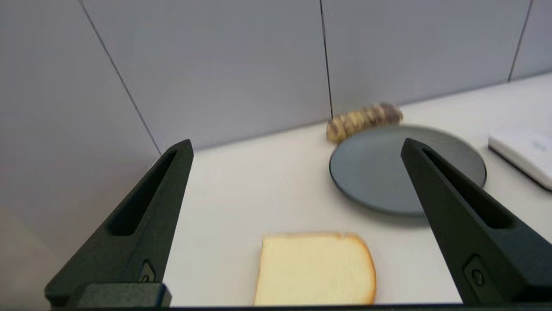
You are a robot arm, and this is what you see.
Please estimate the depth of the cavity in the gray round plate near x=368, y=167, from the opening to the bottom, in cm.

1.5

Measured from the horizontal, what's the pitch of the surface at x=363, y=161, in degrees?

5

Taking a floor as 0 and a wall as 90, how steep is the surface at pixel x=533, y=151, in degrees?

3

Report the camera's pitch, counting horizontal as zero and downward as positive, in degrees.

34

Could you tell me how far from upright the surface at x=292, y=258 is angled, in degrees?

89

